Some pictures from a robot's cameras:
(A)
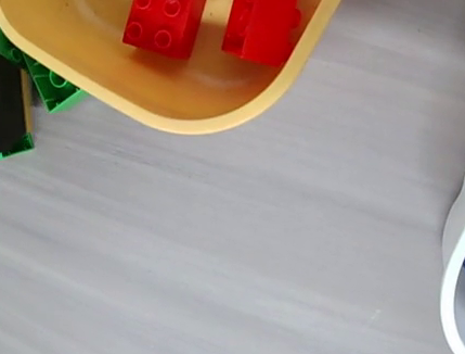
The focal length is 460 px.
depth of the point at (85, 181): 0.27 m
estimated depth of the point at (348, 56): 0.21 m
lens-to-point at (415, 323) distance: 0.23 m
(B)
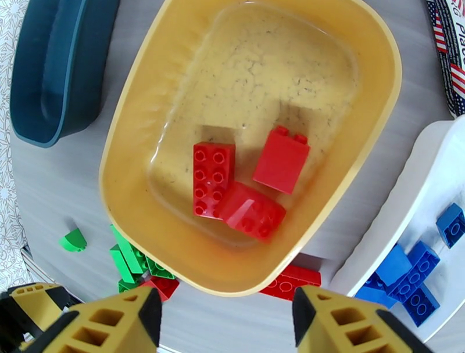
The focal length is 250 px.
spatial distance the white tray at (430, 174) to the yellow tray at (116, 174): 0.24 m
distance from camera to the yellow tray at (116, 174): 0.20 m
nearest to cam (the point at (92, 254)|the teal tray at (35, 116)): the teal tray at (35, 116)
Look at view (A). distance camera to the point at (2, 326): 0.32 m
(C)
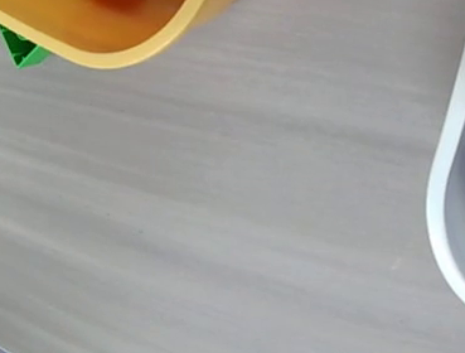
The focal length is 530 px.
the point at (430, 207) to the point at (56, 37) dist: 0.15 m
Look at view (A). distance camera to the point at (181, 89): 0.22 m
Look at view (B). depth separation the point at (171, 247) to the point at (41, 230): 0.16 m
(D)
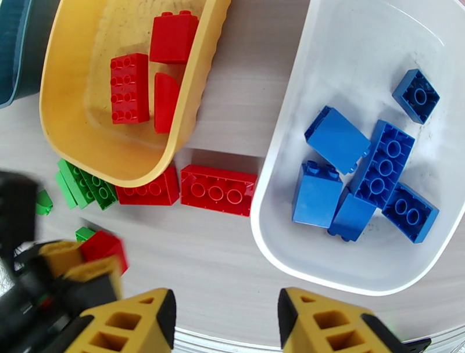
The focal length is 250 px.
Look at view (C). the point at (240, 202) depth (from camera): 0.26 m
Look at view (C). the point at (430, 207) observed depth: 0.15 m
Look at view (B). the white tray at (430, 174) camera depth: 0.12 m
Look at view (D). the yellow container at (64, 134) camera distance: 0.20 m
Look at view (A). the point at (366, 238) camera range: 0.23 m
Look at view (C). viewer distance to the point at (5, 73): 0.30 m
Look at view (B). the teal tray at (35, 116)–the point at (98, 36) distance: 0.17 m
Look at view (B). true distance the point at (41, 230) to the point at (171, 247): 0.37 m
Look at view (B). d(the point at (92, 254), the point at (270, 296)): 0.27 m
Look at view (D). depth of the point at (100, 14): 0.18 m
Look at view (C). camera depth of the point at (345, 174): 0.23 m
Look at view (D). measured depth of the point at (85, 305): 0.14 m
